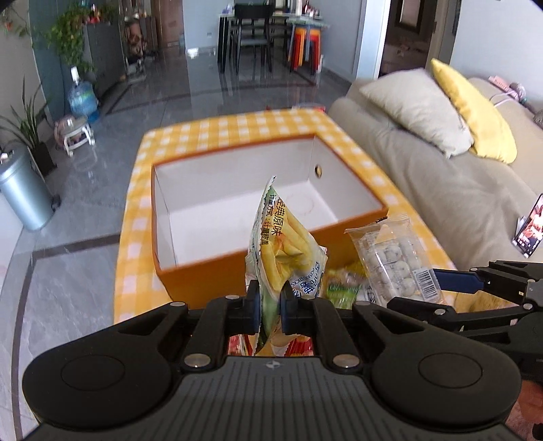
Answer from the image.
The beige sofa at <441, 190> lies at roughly 22.0 inches from the camera.
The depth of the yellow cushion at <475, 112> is 24.3 inches.
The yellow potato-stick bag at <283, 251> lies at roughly 5.5 inches from the camera.
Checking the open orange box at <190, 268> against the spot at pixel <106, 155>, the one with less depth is the open orange box at <190, 268>.
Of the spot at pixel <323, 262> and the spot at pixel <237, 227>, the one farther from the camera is the spot at pixel <237, 227>.
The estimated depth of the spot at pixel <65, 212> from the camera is 38.5 inches.
